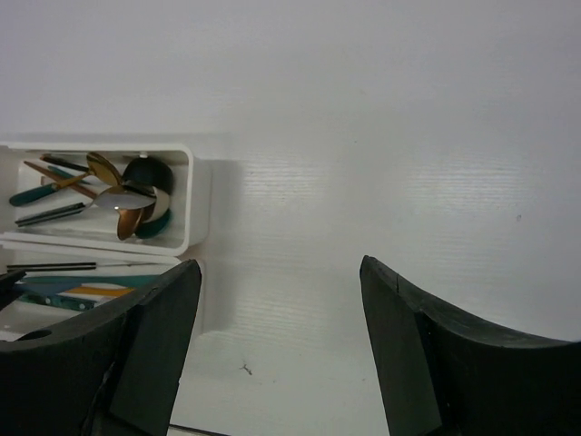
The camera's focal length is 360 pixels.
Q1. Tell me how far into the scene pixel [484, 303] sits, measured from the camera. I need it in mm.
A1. 313 mm.

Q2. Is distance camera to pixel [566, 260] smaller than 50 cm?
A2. Yes.

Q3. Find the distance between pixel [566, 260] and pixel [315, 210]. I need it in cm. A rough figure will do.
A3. 22 cm.

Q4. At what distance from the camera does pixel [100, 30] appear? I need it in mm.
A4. 398 mm.

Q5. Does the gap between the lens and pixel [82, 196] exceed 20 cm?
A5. Yes.

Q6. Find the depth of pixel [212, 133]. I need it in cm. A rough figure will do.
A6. 37 cm.

